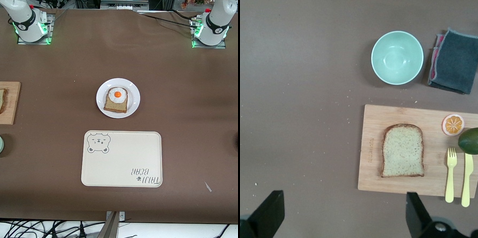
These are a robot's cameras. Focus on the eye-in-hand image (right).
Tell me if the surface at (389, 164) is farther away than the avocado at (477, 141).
yes
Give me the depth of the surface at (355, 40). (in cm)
52.4
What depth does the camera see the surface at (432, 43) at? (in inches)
20.5
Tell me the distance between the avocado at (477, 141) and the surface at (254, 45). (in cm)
59.8
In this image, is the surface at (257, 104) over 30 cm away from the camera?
yes
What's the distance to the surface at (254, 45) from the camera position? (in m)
0.531
